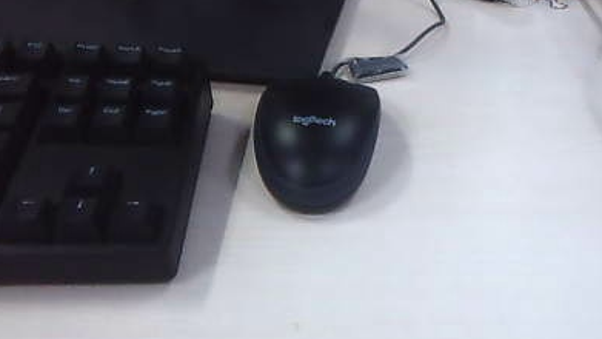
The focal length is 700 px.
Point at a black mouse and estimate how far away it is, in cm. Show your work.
Location: (314, 124)
Opposite edges: (254, 143), (374, 143)
Size in the image = 374 − 254 = 120 px
Physical size ≈ 5.7 cm
Depth = focal length × physical size ÷ size in the image = 700 × 5.7 ÷ 120 = 33.2 cm
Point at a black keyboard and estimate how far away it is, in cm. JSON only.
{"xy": [48, 162], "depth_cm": 29.4}
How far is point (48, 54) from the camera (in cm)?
33.8
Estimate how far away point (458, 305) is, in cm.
28.7
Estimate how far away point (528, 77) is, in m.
0.456
